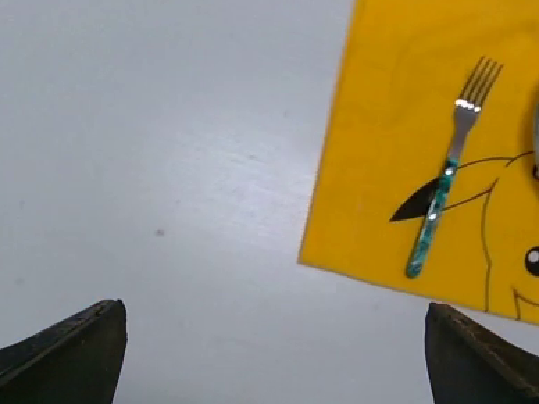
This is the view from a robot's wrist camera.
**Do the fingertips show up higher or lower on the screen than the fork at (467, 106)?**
Lower

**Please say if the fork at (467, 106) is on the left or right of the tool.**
Right

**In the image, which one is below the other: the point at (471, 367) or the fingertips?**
The point at (471, 367)

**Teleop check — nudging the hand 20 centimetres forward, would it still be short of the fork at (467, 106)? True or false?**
True

